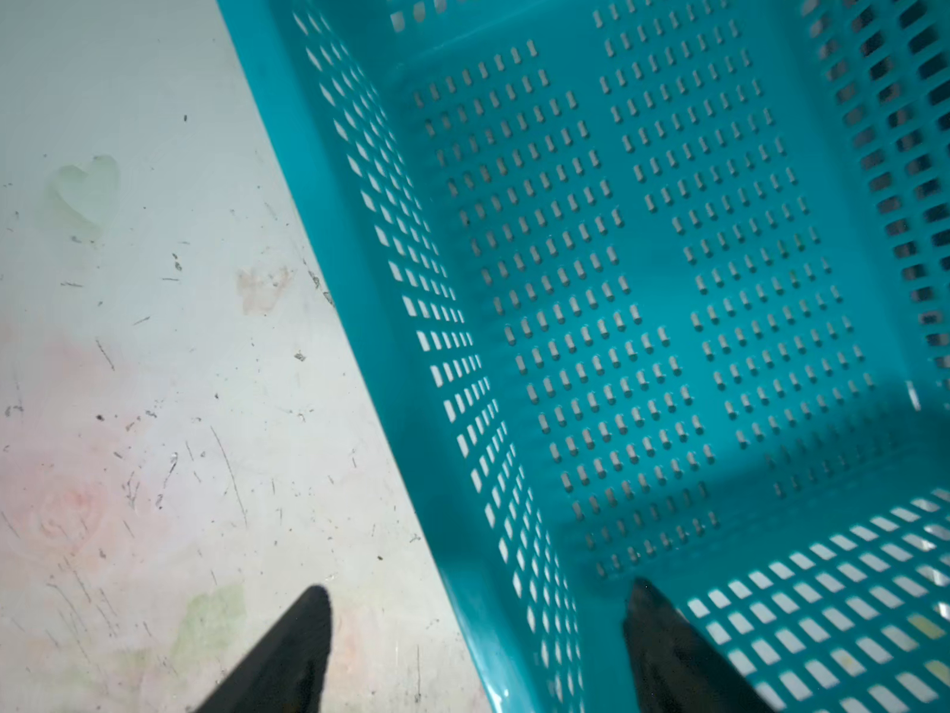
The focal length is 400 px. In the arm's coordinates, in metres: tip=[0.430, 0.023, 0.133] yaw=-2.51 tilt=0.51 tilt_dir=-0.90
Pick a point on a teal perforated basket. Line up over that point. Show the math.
Teal perforated basket: pixel (670, 226)
Going straight down, the gripper lands at: (468, 585)
Gap right in the image ≈ 0.102 m
Gap up in the image ≈ 0.125 m
Image right, in the arm's axes = (cos(yaw), sin(yaw)) = (cos(-2.51), sin(-2.51)) = (-0.807, -0.590)
Image up, in the arm's axes = (-sin(yaw), cos(yaw)) = (0.590, -0.807)
Move = gap right × image right + gap up × image up = 0.102 × (-0.807, -0.590) + 0.125 × (0.590, -0.807) = (-0.009, -0.161) m
New position = tip + move = (0.430, 0.023) + (-0.009, -0.161) = (0.421, -0.138) m
Distance to move = √((-0.009)² + (-0.161)²) = 0.161 m
Lined up before the move (within 0.02 m)? 0.161 ≥ 0.02, so no
